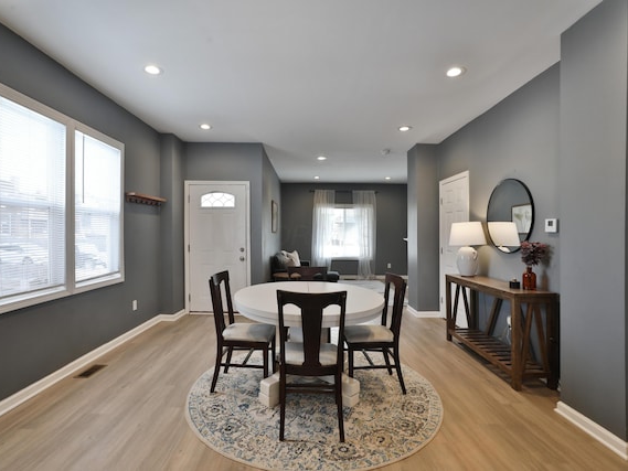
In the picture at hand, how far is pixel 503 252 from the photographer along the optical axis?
10.4ft

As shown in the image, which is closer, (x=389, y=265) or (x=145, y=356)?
(x=145, y=356)

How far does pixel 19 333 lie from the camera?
2.13 metres

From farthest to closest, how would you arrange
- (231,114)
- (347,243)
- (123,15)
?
(347,243)
(231,114)
(123,15)

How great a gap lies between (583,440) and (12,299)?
3798 millimetres

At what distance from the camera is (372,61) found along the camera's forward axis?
2454mm

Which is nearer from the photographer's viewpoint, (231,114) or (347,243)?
(231,114)

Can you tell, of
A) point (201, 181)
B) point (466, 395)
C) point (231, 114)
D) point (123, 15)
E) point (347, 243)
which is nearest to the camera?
point (123, 15)

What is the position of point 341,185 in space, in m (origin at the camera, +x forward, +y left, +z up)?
(8.48, -0.74, 1.37)

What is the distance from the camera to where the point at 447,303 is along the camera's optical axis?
367cm

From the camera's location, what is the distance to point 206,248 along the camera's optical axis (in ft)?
15.0

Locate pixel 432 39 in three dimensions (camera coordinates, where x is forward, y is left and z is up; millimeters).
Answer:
(2185, -822, 1376)

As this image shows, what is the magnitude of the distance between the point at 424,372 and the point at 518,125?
2489 mm

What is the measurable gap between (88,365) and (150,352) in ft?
1.72

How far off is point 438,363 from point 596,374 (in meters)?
1.26

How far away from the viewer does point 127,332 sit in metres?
3.46

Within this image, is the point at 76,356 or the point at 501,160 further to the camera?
the point at 501,160

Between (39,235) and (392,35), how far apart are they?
119 inches

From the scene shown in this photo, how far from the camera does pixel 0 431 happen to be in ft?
5.94

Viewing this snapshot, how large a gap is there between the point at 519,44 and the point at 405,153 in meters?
2.95

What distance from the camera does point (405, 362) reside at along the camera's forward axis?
3.00 m

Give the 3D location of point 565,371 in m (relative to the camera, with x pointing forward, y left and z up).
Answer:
(2.13, -1.68, -0.91)

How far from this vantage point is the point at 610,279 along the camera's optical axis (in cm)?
182
